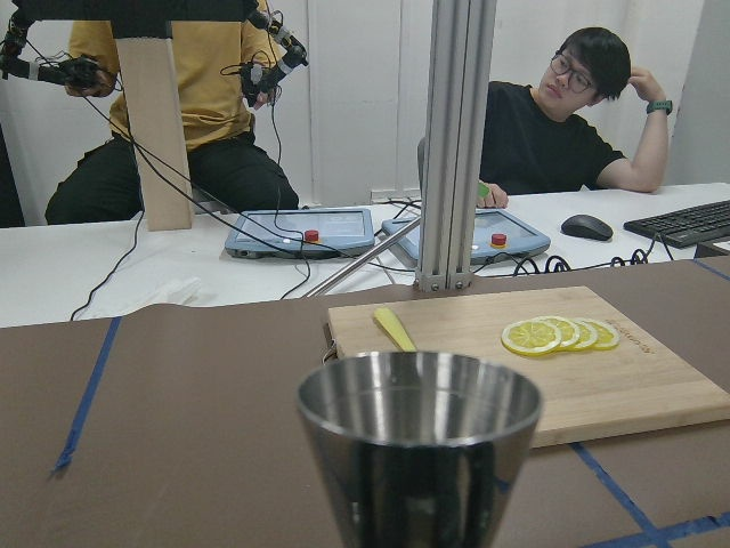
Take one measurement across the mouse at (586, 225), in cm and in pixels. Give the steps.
Real span: about 10.1 cm
Edges: (563, 222), (611, 230)
Span in pixels = sqrt((611 - 563)^2 + (230 - 222)^2) = 49 px
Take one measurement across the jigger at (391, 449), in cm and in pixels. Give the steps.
Real span: about 7.6 cm
Edges: (313, 449), (527, 449)
Span in pixels = 527 - 313 = 214 px
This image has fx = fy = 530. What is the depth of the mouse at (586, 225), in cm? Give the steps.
Depth = focal length * real span / span in pixels = 530 * 10.1 / 49 = 109.2 cm
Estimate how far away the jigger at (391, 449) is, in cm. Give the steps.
Depth = focal length * real span / span in pixels = 530 * 7.6 / 214 = 18.8 cm
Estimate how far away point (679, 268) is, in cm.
76.0
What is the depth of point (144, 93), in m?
1.066
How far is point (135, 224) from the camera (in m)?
1.221
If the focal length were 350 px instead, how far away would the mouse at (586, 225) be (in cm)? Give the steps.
Depth = focal length * real span / span in pixels = 350 * 10.1 / 49 = 72.1 cm
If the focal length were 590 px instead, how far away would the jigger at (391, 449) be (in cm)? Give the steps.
Depth = focal length * real span / span in pixels = 590 * 7.6 / 214 = 21.0 cm
